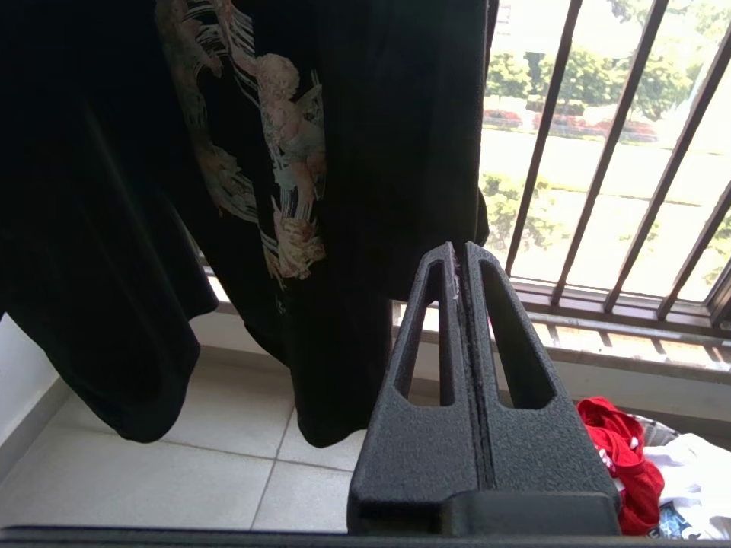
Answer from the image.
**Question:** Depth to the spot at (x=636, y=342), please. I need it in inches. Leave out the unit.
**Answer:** 44.0

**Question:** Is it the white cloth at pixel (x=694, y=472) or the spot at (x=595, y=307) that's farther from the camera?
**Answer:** spot at (x=595, y=307)

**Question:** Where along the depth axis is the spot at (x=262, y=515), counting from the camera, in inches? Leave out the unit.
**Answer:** 44.8

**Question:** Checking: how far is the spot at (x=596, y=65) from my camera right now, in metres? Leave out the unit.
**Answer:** 0.806

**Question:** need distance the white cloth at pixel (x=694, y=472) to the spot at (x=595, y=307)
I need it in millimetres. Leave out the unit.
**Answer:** 418

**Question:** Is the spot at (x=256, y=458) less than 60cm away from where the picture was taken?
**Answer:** no

